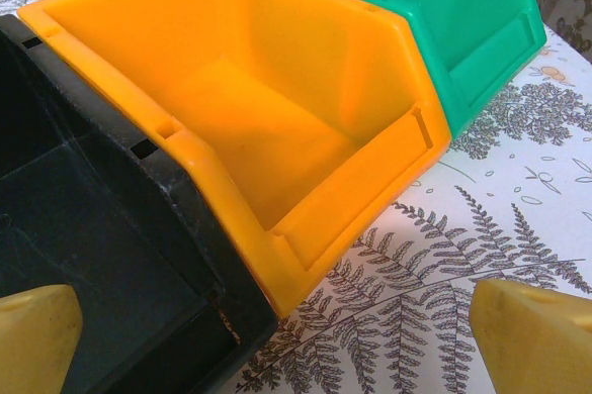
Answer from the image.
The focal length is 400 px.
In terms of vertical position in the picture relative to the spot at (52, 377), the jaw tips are further up.
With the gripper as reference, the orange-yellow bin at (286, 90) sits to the right.
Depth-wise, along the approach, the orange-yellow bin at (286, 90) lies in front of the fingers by 176 mm.
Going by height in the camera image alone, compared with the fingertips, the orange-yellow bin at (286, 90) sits higher.
